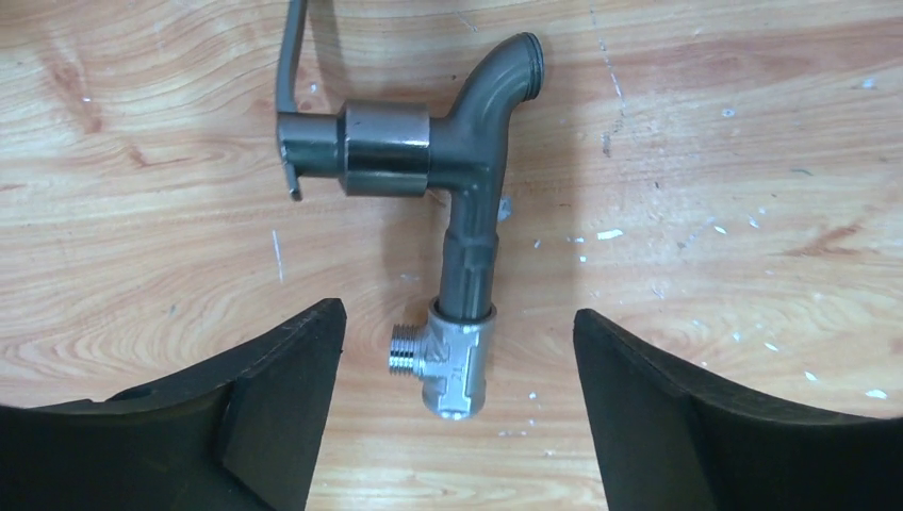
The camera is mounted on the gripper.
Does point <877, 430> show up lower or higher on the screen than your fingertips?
In the 2D image, point <877, 430> appears lower than the fingertips.
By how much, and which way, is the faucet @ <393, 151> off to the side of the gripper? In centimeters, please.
1.9 centimeters left to line up with the faucet @ <393, 151>.
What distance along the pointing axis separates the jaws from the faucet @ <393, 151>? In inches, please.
About 1.0 inches.
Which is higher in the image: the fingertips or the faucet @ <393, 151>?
In the image, the faucet @ <393, 151> appears higher than the fingertips.
